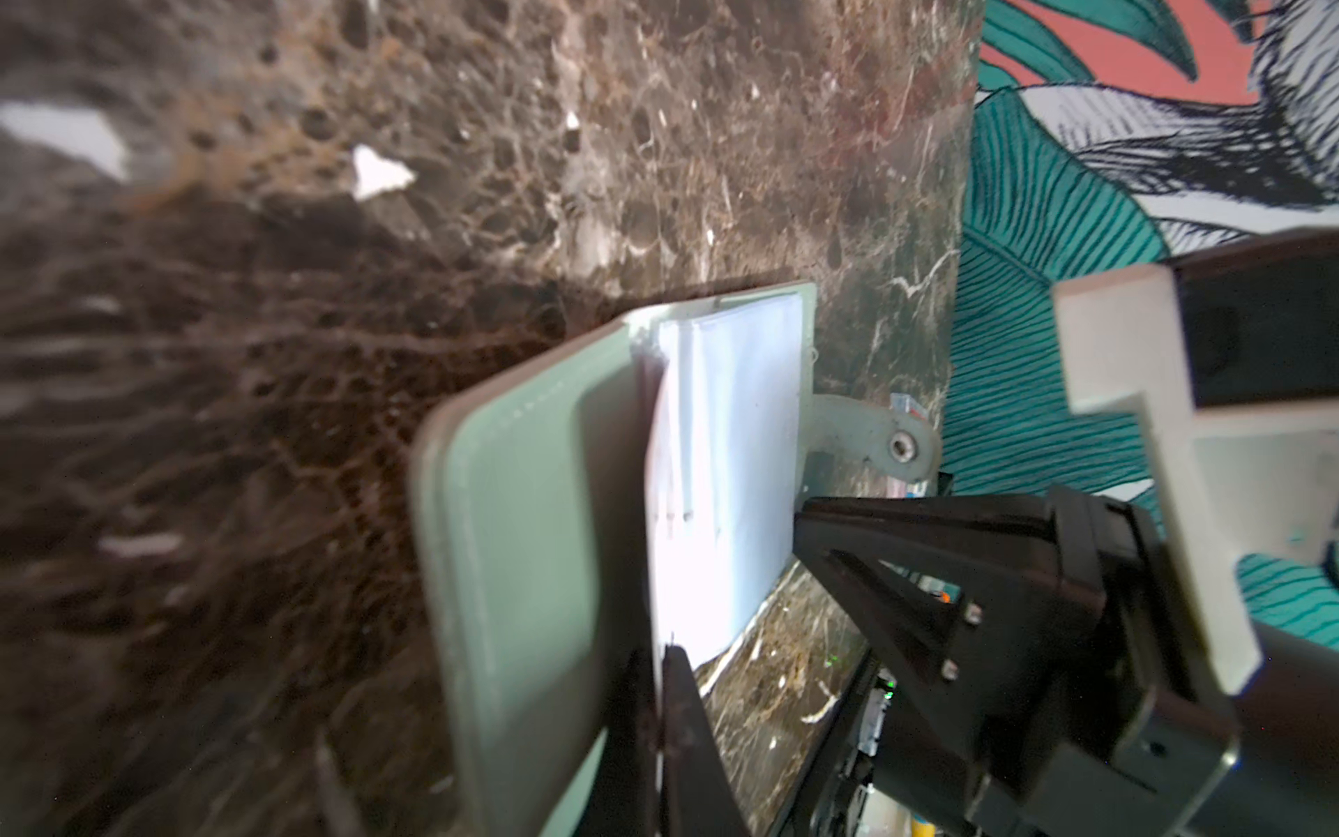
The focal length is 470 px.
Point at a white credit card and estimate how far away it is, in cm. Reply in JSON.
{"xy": [689, 593], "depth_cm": 12.2}
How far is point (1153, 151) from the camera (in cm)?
37.7
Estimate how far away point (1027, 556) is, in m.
0.13
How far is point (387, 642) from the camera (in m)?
0.07
